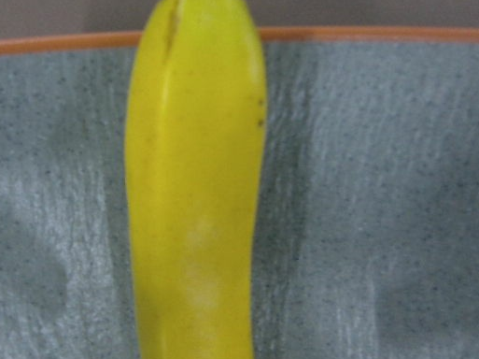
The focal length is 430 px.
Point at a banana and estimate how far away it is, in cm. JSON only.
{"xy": [196, 109], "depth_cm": 10.6}
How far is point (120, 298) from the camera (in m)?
0.151
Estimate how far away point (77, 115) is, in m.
0.134
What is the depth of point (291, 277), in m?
0.160
